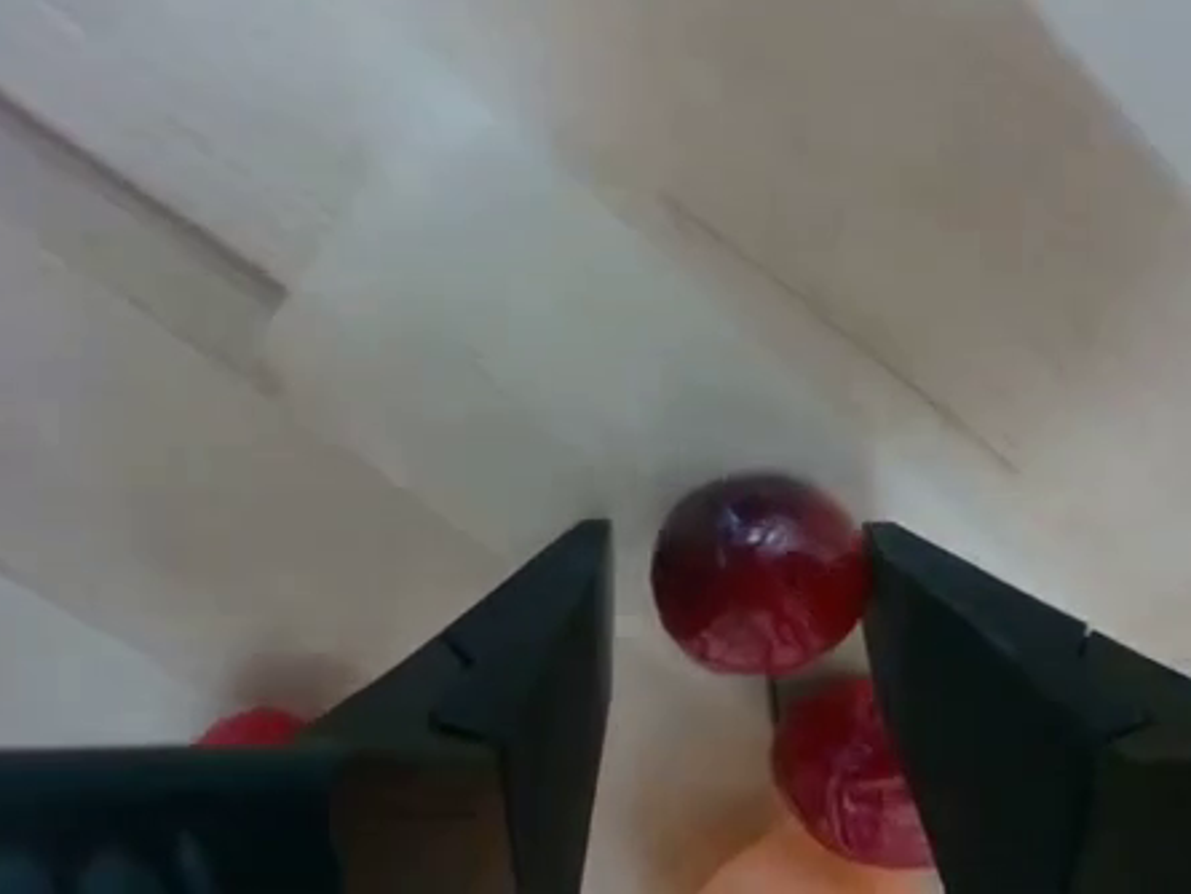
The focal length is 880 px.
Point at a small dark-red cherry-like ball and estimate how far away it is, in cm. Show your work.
Position in the image: (761, 571)
Edges: (651, 574), (868, 574)
Apparent size = 868 - 651 = 217 px
Actual size ≈ 2.5 cm
Distance = focal length * actual size / apparent size = 880 * 2.5 / 217 = 10.1 cm
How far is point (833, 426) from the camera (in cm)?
10.8
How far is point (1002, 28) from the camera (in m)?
0.09
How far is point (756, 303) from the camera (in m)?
0.10
